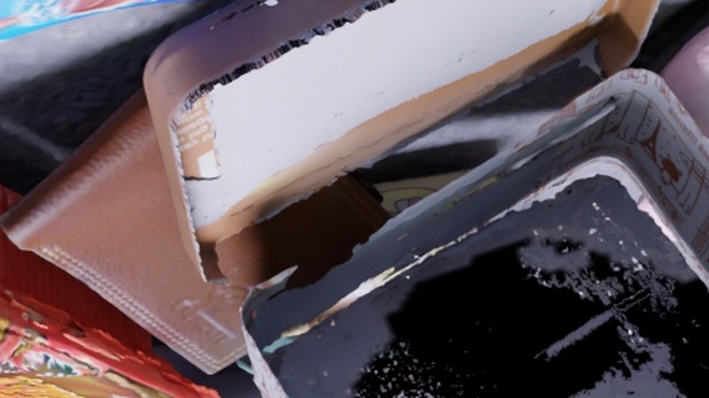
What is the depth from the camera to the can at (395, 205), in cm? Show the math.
Opposite edges: (271, 350), (460, 171)
True size across the line of sight ≈ 11.0 cm
Size in the image = √((460 - 271)² + (350 - 171)²) = 260 px
Focal length ≈ 1350 px
Distance = focal length · true size / size in the image = 1350 · 11.0 / 260 = 57.1 cm
